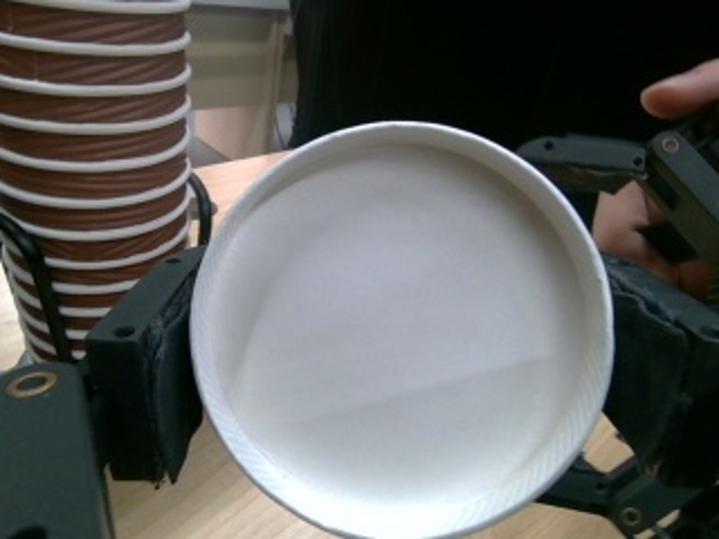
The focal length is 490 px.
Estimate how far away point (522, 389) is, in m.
0.084
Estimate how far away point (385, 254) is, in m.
0.088
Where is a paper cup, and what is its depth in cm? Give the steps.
Position in the image: (403, 340)
Opposite edges: (192, 329), (610, 329)
Size in pixels = 610 − 192 = 418 px
True size ≈ 6.8 cm
Distance from the camera = focal length × true size ÷ size in pixels = 490 × 6.8 ÷ 418 = 8.0 cm
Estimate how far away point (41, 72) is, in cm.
16.9
